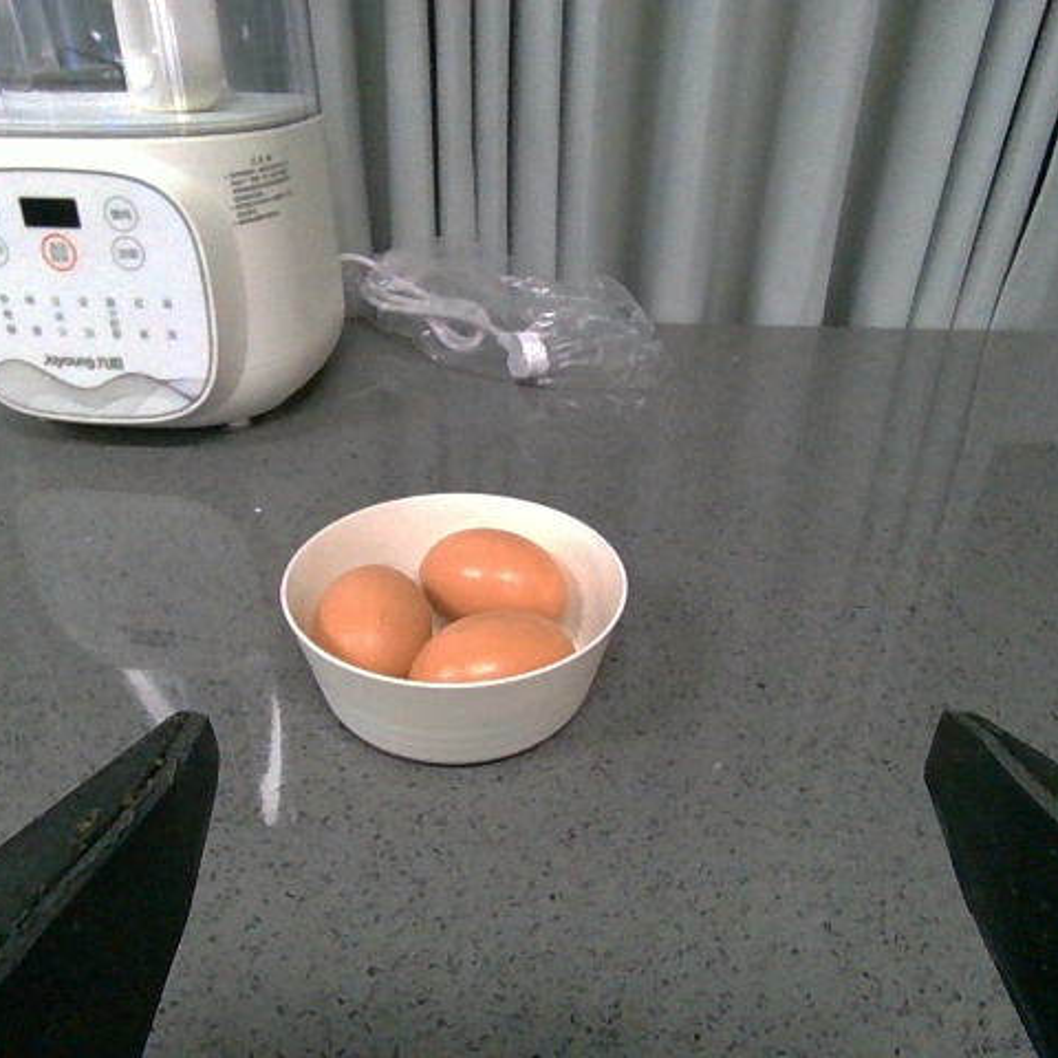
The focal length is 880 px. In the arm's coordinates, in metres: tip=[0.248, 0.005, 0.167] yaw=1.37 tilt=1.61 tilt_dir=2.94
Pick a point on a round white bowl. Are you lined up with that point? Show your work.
Round white bowl: pixel (452, 704)
Spot straight below the gripper: below the image
Error right in the image: about -0.018 m
Error up in the image: about 0.130 m
Image right, in the arm's axes = (cos(yaw), sin(yaw)) = (cos(1.37), sin(1.37)) = (0.199, 0.980)
Image up, in the arm's axes = (-sin(yaw), cos(yaw)) = (-0.980, 0.199)
Move = error right * image right + error up * image up = -0.018 * (0.199, 0.980) + 0.130 * (-0.980, 0.199) = (-0.131, 0.008) m
Goal = tip + move = (0.248, 0.005) + (-0.131, 0.008) = (0.117, 0.013) m
Length of the move = sqrt((-0.131)^2 + 0.008^2) = 0.131 m
Lined up (within 0.02 m)? 0.131 >= 0.02, so no
